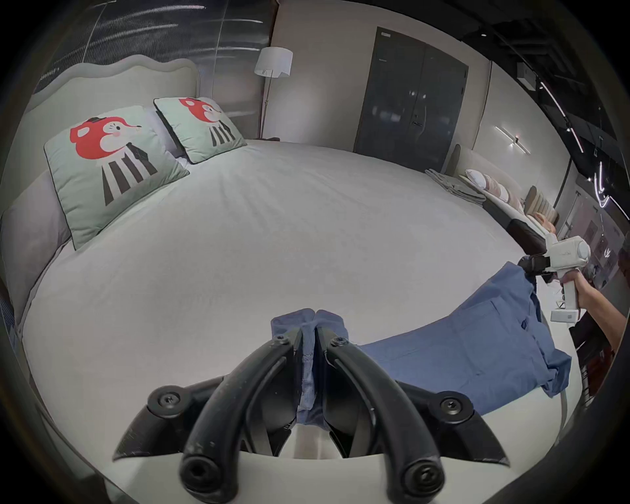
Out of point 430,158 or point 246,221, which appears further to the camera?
point 430,158

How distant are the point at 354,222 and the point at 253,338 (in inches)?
11.13

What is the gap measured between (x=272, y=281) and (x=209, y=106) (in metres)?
0.97

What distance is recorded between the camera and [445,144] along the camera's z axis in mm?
2067

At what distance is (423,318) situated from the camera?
0.21 meters

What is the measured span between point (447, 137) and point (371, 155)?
50.05 inches

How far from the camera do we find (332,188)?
490 mm

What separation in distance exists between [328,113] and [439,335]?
2719 millimetres

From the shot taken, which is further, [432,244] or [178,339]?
[432,244]

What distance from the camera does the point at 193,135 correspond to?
1.817 ft

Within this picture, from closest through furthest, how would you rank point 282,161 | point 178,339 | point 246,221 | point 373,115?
point 178,339, point 246,221, point 282,161, point 373,115

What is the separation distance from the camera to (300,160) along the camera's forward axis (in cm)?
69.3

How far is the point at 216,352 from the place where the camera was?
0.494 ft

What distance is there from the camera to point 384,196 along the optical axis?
1.681ft

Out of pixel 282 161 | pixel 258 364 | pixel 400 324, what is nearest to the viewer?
pixel 258 364

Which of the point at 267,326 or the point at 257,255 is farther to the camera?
the point at 257,255

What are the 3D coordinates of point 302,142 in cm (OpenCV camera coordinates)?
(-18.9, -154.2, 234.7)

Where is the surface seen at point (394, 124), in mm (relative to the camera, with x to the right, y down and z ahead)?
(1093, -1767, 2044)

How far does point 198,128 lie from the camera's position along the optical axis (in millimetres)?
566

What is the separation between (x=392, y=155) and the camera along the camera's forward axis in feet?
7.69

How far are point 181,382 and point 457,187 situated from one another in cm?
120.6

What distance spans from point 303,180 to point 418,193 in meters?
0.44

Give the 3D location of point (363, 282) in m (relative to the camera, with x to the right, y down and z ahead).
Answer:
(0.065, 0.043, 0.249)
